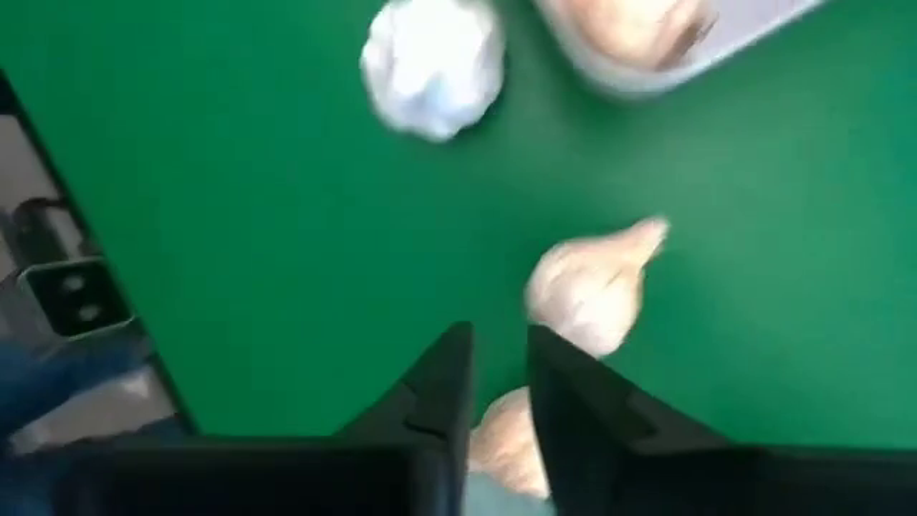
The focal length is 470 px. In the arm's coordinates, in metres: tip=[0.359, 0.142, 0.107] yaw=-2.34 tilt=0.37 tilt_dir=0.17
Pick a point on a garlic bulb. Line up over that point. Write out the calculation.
Garlic bulb: pixel (583, 293)
Spot straight below the gripper: (544, 284)
Gap right in the picture ≈ 0.015 m
Gap up in the picture ≈ -0.001 m
Picture right, in the arm's axes = (cos(yaw), sin(yaw)) = (cos(-2.34), sin(-2.34)) = (-0.696, -0.718)
Picture up, in the arm's axes = (-sin(yaw), cos(yaw)) = (0.718, -0.696)
Move = gap right × picture right + gap up × picture up = 0.015 × (-0.696, -0.718) + (-0.001) × (0.718, -0.696) = (-0.011, -0.010) m
New position = tip + move = (0.359, 0.142) + (-0.011, -0.010) = (0.348, 0.132) m
Distance to move = √((-0.011)² + (-0.010)²) = 0.015 m
Lined up to begin with (within 0.02 m)? 0.015 < 0.02, so yes
